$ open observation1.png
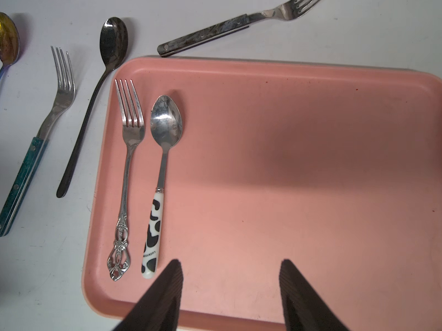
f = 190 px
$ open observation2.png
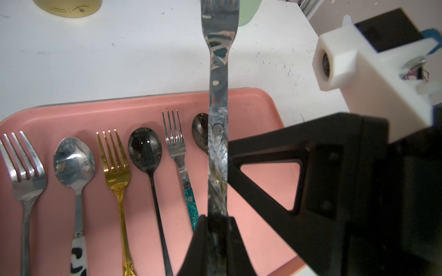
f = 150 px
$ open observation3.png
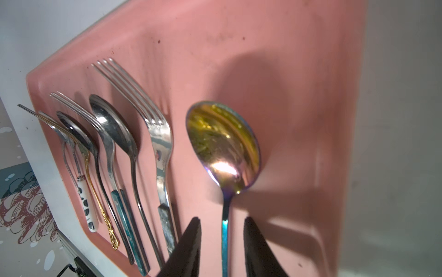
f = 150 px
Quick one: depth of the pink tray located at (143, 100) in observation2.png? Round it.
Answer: 23 cm.
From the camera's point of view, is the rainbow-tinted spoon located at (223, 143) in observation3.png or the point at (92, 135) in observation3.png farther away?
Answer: The point at (92, 135) in observation3.png.
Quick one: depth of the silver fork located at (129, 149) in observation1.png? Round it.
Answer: 22 cm.
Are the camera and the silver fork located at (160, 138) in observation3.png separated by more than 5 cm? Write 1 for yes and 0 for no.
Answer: 1
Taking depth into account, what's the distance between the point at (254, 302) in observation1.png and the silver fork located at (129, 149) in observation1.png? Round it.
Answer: 21 cm.
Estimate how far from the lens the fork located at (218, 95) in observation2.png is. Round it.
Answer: 9 cm.
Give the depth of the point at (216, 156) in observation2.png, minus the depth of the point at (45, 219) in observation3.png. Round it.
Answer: -51 cm.
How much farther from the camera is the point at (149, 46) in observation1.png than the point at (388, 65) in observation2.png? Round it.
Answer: 16 cm.
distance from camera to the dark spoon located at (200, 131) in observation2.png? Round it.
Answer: 23 cm.
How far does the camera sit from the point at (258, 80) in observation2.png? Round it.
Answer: 33 cm.
